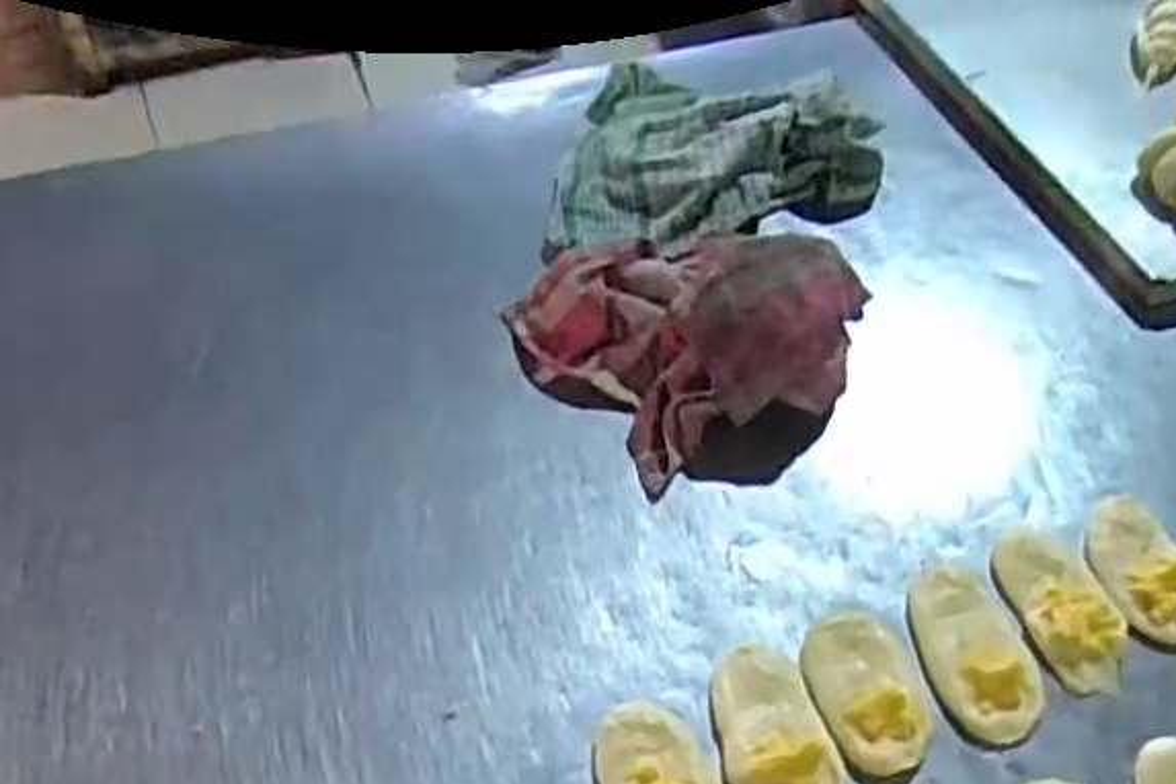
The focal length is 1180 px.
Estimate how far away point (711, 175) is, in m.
0.808
